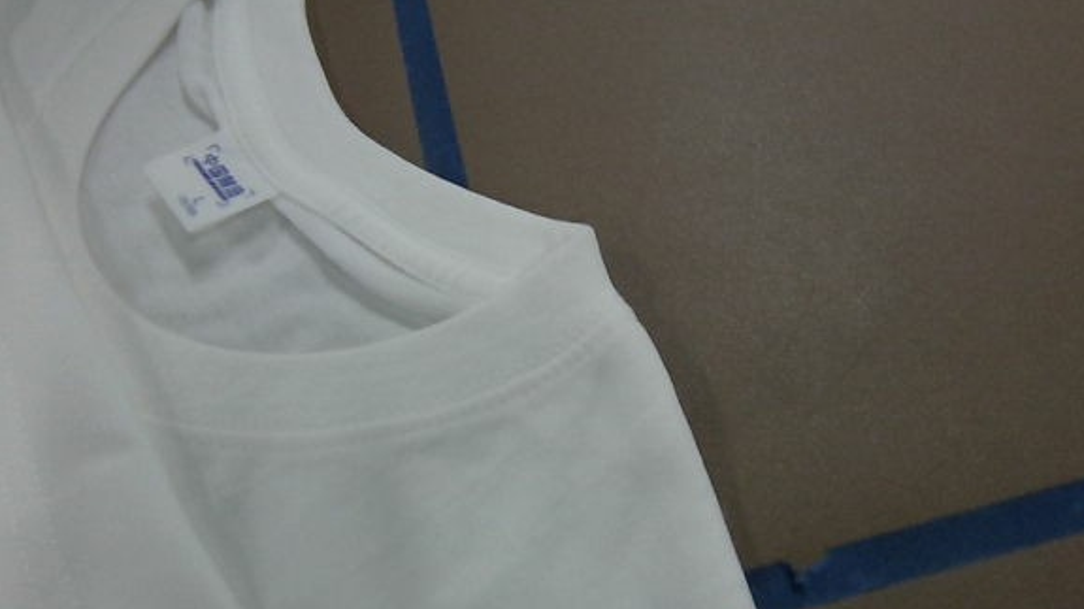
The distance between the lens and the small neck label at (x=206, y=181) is 23 centimetres.
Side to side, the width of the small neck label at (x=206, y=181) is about 2 centimetres.
